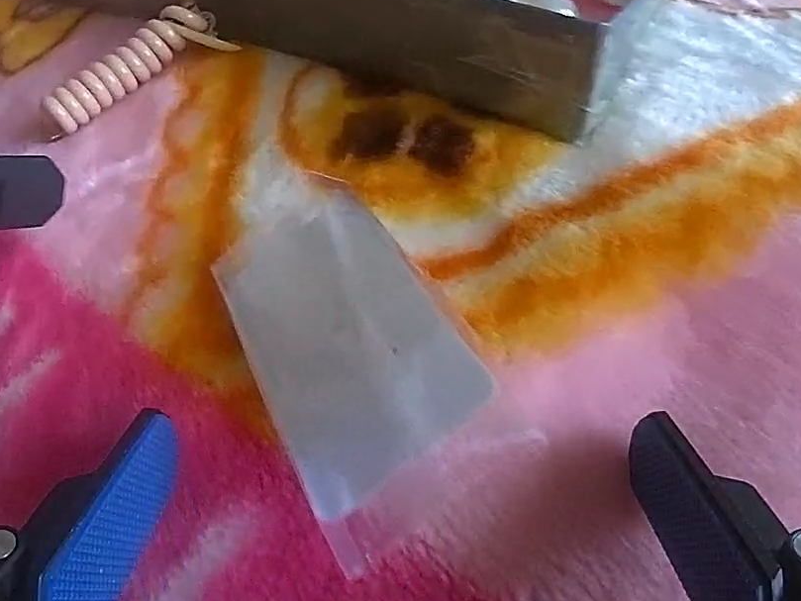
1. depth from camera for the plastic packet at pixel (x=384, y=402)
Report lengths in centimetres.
Its depth is about 10.6 cm.
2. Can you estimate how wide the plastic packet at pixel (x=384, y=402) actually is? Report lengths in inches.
roughly 1.6 in
